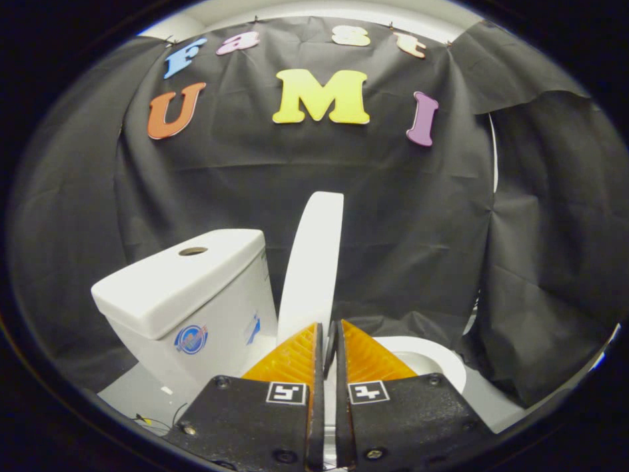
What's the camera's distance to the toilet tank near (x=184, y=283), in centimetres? 18.1 centimetres
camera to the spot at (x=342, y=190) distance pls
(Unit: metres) 0.861 metres
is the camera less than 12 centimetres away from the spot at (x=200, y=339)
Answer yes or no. no
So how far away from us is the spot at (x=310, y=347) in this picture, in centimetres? 10.6 centimetres
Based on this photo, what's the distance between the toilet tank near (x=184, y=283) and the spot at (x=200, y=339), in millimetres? 78 millimetres
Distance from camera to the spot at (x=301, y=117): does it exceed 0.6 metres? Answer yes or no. yes
